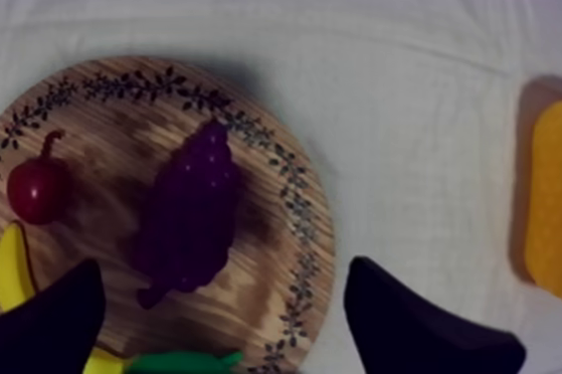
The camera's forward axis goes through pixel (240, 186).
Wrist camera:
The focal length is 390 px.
Please state where the grapes is relative to the camera as three numbers (x, y, z) in metres, using axes x forward, y left, z up.
[0.239, 0.029, -0.016]
